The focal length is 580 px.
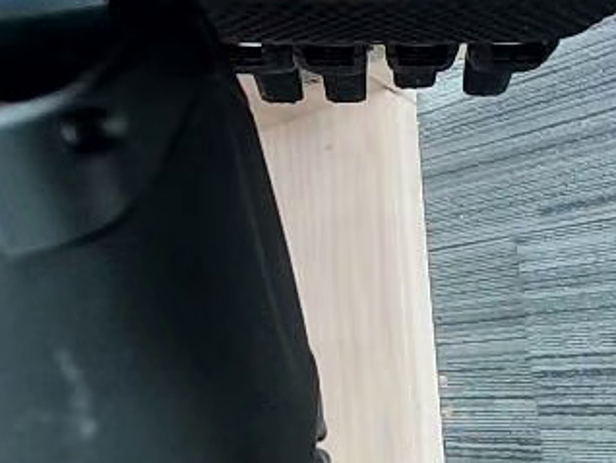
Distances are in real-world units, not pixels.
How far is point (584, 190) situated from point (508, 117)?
130 millimetres

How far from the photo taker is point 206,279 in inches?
2.42

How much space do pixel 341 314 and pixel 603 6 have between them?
682 mm

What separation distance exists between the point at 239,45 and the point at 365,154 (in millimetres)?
650

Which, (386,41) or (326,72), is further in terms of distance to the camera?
(326,72)

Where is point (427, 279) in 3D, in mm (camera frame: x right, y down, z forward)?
(144, 58, 704)

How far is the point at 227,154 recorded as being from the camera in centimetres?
6.4

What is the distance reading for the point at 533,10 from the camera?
6.8 centimetres

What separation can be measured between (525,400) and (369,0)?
63.2 cm

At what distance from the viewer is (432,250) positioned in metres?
0.716

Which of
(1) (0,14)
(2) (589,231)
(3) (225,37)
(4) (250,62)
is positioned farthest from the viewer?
(2) (589,231)

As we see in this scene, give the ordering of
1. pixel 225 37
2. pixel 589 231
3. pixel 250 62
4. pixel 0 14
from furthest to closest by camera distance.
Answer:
pixel 589 231 > pixel 250 62 > pixel 225 37 > pixel 0 14

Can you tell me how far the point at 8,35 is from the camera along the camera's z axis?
5.5cm

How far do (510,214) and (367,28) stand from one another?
0.617 meters

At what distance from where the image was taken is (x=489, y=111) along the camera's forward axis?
0.685 metres

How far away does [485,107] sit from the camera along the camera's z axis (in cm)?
69.0

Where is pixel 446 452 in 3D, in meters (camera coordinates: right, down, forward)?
(0.161, 0.257, 0.675)

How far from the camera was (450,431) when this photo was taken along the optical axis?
67.4cm

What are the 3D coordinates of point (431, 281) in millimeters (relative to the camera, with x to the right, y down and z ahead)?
(151, 61, 713)

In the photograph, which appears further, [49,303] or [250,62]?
[250,62]

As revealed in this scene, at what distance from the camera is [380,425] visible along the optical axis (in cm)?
68.4

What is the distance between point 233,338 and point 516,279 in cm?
62.4

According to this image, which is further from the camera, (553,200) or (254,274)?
(553,200)
